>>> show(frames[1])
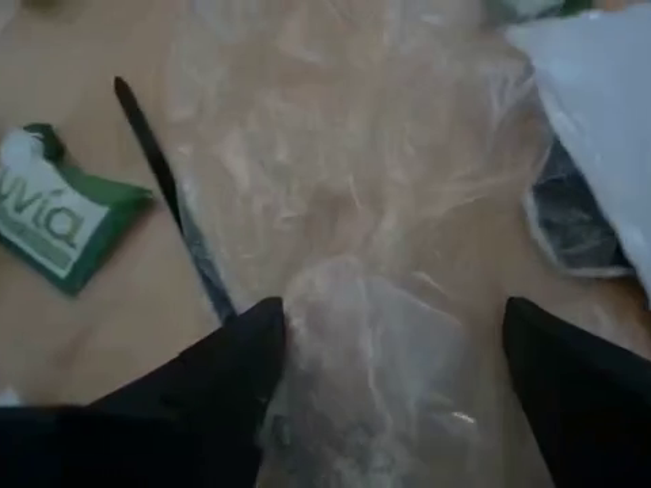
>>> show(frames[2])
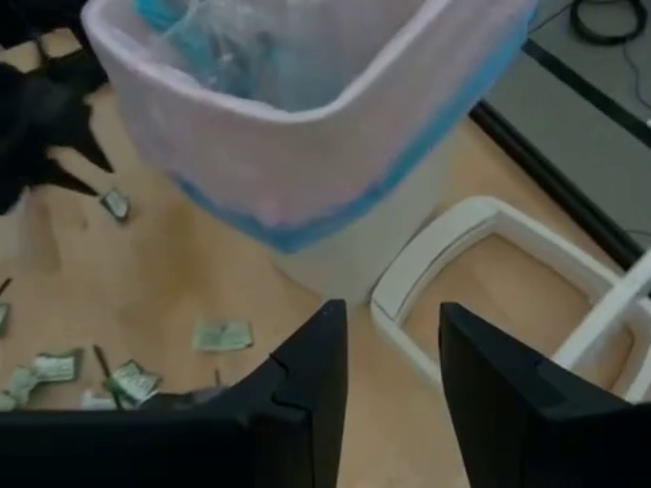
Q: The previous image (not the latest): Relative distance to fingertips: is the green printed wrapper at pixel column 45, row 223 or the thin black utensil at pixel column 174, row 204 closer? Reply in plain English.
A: Go with the thin black utensil.
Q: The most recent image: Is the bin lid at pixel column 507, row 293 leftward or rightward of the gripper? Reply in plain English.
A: Right, I think.
